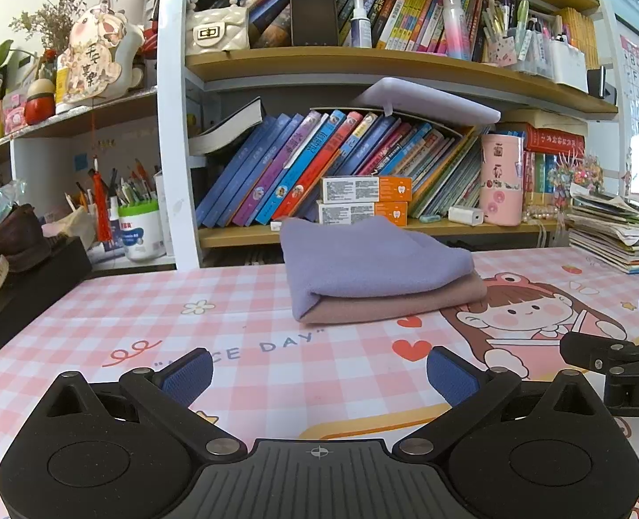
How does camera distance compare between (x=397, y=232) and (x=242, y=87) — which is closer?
(x=397, y=232)

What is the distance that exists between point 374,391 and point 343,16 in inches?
21.89

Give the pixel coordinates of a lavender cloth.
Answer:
(365, 257)

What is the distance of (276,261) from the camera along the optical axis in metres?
0.542

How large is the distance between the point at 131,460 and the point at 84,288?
0.499m

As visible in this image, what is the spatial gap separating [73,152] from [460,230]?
3.042 ft

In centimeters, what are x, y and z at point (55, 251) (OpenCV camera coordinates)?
(-43.5, -1.8, 41.8)

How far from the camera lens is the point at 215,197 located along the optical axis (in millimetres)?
546

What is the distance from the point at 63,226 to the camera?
19.76 inches

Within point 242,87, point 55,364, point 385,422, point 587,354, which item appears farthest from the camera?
point 242,87

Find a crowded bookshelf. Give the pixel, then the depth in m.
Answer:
(365,62), 0.469 m

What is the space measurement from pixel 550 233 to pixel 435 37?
17.54 inches

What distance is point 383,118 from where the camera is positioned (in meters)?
0.536

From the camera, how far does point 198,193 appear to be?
55.2 centimetres

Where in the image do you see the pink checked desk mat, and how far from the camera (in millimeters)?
(100, 319), 327 millimeters

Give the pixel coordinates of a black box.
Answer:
(20, 292)

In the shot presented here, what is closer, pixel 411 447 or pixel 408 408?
pixel 411 447

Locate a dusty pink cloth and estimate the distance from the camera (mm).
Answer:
(400,305), 311 mm

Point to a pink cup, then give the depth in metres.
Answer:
(502, 177), 0.503 metres

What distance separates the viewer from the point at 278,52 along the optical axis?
1.393 ft

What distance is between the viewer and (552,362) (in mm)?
218

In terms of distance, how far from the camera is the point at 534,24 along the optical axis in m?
0.406

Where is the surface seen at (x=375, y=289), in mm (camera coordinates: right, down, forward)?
(51, 28, 298)
